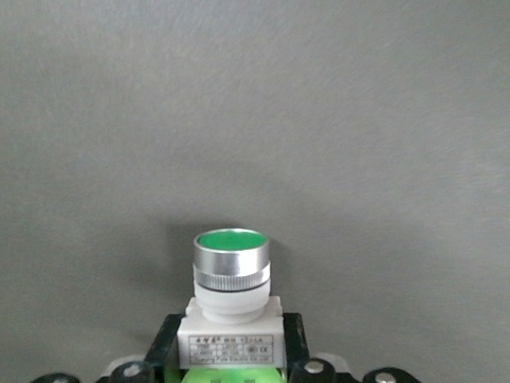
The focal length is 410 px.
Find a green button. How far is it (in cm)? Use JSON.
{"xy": [225, 238], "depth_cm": 15.4}
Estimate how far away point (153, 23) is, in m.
0.155
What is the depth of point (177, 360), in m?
0.144
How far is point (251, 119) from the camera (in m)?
0.162
